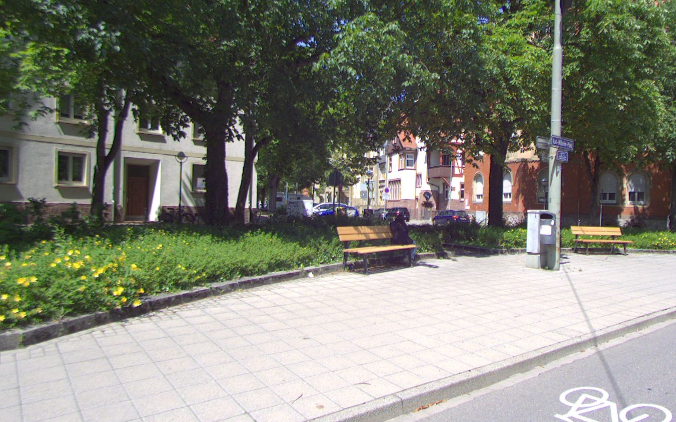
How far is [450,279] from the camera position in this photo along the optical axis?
27.7 ft

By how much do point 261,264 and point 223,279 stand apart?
85cm

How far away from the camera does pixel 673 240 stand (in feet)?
51.6

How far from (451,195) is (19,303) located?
44.3 meters

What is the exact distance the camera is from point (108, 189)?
25416 mm

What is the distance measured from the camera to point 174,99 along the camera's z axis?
39.0 ft

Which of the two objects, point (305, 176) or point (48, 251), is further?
point (305, 176)

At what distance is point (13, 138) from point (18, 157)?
85cm

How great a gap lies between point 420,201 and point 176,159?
120 feet

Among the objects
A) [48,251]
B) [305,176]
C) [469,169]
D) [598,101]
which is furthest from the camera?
[305,176]

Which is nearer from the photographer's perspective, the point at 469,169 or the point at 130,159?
the point at 130,159

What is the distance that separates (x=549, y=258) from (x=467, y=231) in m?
5.08

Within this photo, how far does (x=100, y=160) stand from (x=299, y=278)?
55.7ft

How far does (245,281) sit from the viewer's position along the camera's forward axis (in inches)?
275

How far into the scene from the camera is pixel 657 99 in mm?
18719

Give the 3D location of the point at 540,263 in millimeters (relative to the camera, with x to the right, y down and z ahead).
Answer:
(4714, 1183, 10595)

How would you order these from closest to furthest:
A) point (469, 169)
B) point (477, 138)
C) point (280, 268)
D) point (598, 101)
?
point (280, 268) → point (598, 101) → point (477, 138) → point (469, 169)

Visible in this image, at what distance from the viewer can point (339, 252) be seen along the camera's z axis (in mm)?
9410

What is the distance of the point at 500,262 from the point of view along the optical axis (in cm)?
1107

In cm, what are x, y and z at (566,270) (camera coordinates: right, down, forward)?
(512, 129, 1019)

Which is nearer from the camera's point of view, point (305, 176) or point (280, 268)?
point (280, 268)

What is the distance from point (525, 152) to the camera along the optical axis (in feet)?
114

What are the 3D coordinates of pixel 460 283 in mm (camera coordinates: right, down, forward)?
(2138, 1218, 7989)
